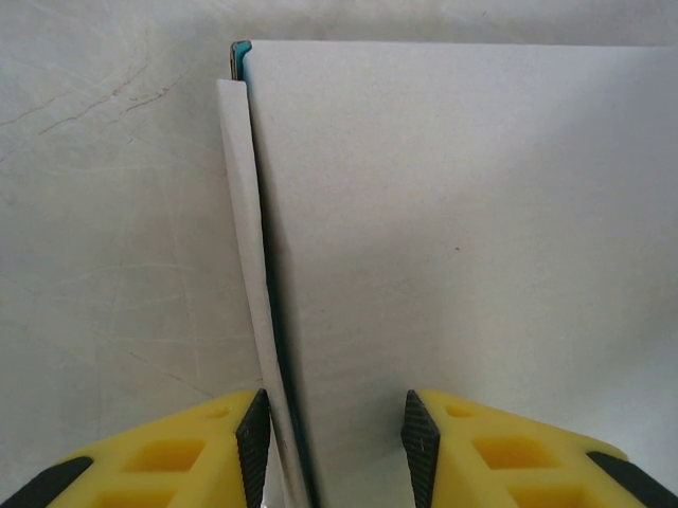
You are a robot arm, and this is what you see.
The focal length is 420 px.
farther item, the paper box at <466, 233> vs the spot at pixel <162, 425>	the paper box at <466, 233>
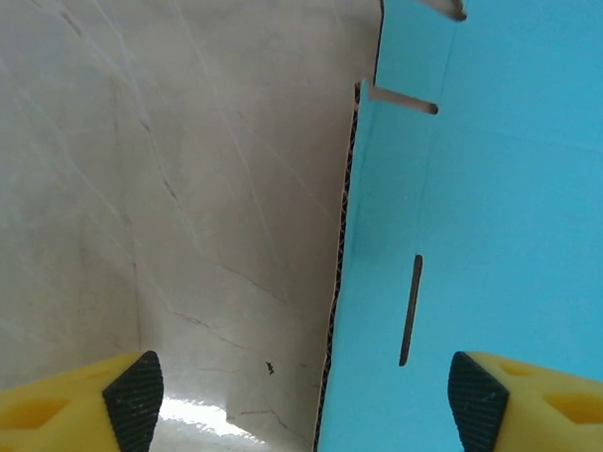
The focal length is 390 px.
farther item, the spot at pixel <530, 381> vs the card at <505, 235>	the card at <505, 235>
